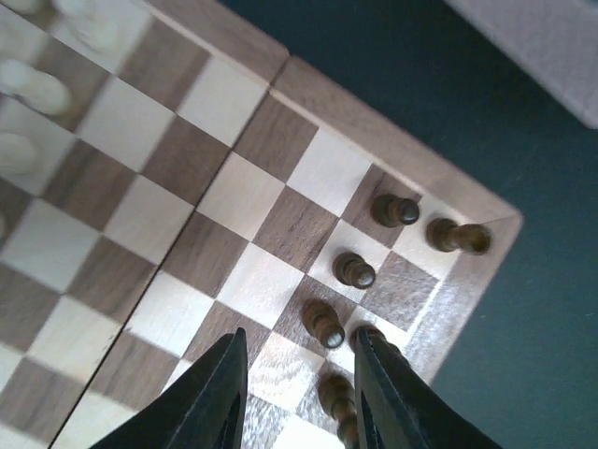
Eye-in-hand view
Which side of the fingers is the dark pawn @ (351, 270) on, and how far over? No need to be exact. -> Right 0.02 m
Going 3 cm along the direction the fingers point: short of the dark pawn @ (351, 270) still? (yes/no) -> Yes
